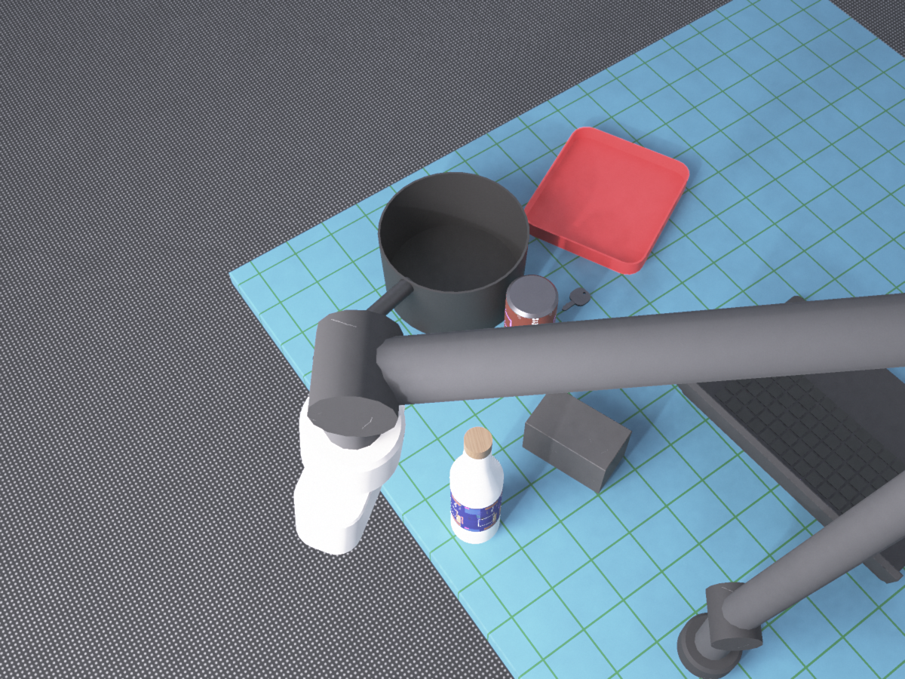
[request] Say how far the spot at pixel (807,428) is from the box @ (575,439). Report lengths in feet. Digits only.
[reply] 1.0
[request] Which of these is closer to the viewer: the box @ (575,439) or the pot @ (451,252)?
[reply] box
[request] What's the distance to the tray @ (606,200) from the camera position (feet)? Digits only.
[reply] 4.9
